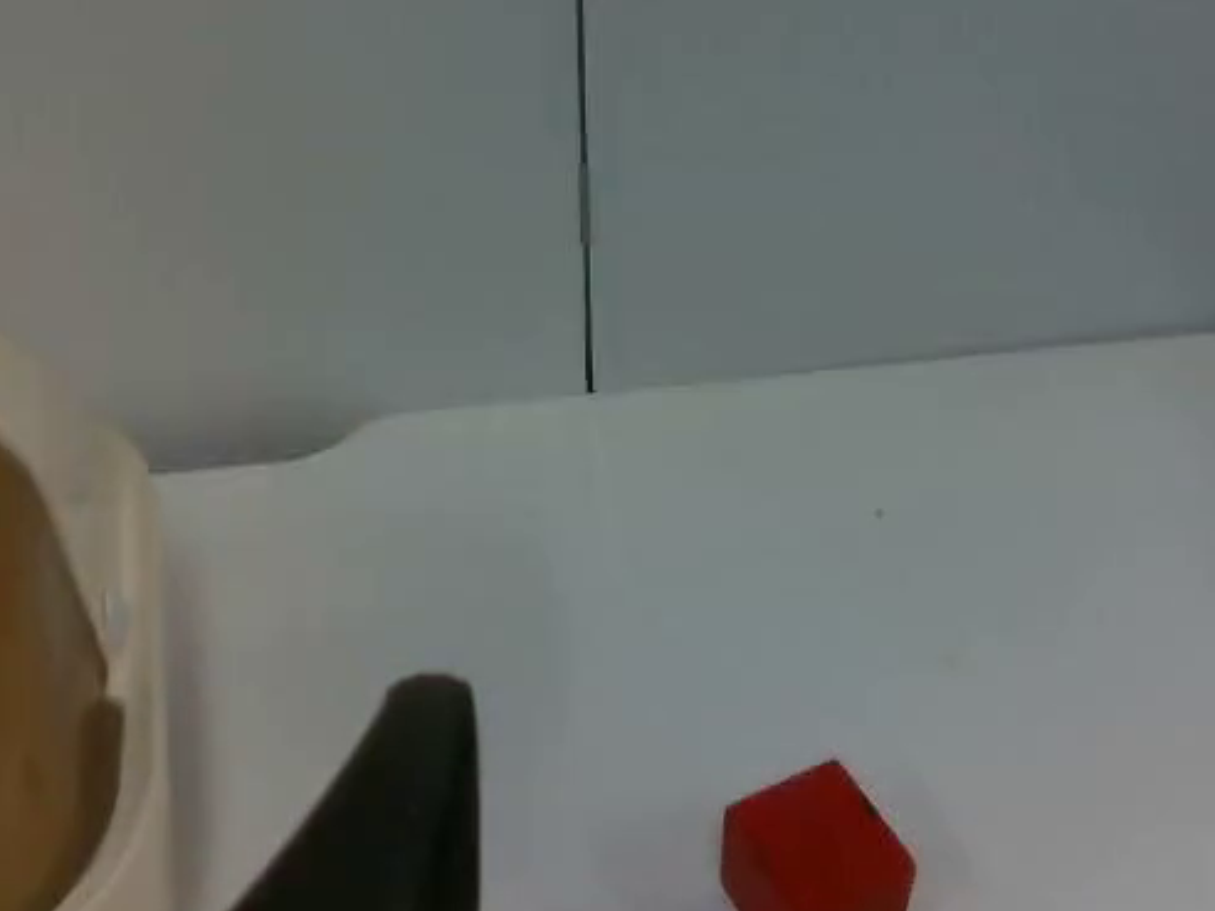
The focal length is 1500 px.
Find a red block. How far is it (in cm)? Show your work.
Pixel: (813, 845)
Edges: (722, 841), (900, 841)
Apparent span = 900 − 722 = 178 px
Physical span ≈ 6.5 cm
Depth = focal length × physical span / apparent span = 1500 × 6.5 / 178 = 54.8 cm
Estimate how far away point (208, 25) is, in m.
0.656
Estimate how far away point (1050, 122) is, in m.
0.742
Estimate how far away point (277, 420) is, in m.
0.810
